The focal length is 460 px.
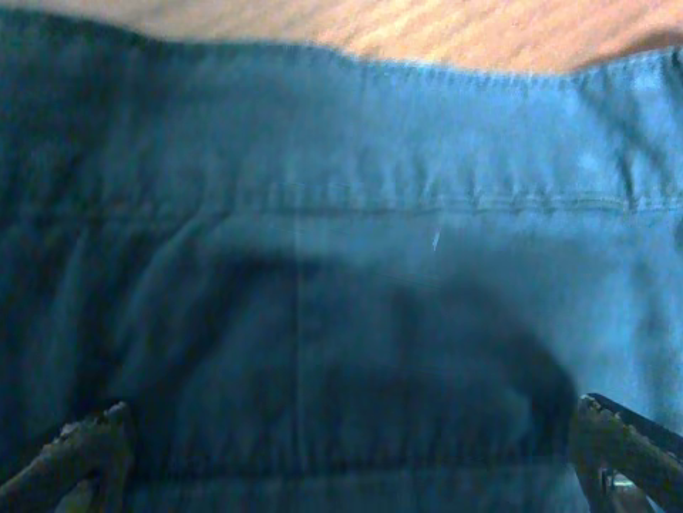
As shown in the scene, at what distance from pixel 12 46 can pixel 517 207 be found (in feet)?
0.406

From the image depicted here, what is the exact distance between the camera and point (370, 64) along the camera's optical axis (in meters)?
0.122

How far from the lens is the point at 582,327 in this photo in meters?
0.106

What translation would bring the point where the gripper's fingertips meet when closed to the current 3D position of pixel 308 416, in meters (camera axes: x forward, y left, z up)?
(0.004, 0.009, 0.000)

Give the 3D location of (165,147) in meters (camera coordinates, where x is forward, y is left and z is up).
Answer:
(0.108, 0.041, 0.025)

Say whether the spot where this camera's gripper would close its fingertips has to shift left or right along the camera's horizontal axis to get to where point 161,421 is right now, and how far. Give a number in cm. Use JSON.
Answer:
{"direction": "left", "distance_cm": 3.9}

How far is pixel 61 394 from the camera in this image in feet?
0.319

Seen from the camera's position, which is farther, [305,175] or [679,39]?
[679,39]

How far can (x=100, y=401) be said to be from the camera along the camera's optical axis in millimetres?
98

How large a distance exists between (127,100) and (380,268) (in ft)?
0.234

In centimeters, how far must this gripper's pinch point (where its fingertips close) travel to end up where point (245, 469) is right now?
2.4

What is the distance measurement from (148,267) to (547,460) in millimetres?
98

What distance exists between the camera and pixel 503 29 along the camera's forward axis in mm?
128

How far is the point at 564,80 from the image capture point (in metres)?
0.125

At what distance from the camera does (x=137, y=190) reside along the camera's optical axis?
10.5 cm

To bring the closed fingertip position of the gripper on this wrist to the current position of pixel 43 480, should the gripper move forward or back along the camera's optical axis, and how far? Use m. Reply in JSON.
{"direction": "back", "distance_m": 0.026}

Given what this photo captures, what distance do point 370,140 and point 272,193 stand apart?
0.028 m

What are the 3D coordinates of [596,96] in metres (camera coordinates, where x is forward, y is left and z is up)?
(0.124, -0.070, 0.044)

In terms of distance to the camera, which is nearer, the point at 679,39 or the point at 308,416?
the point at 308,416

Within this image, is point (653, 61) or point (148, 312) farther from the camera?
point (653, 61)

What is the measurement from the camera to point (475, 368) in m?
0.103

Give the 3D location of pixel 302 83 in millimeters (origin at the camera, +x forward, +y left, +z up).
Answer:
(116, 10, 43)

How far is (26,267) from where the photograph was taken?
0.328 feet

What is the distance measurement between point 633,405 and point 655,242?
0.041 metres

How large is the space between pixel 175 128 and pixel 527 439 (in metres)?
0.107
